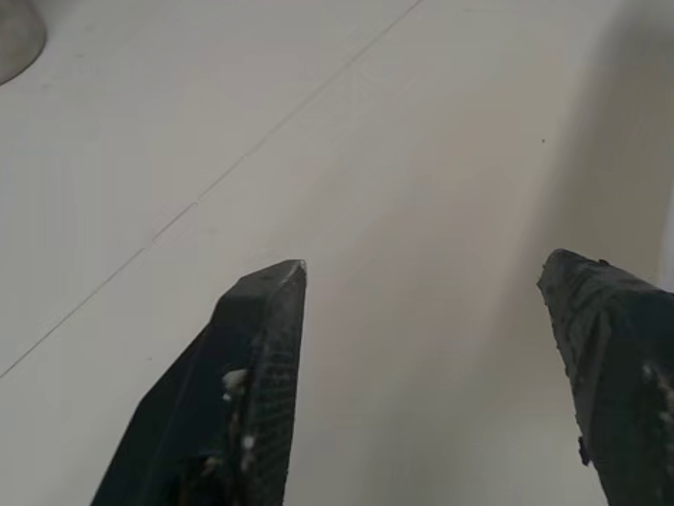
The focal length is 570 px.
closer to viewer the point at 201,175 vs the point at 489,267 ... The point at 489,267.
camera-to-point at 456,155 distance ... 23.7 centimeters.
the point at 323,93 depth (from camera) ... 26.5 centimeters.
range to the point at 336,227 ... 22.7 centimeters.
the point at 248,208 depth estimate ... 23.8 centimeters.
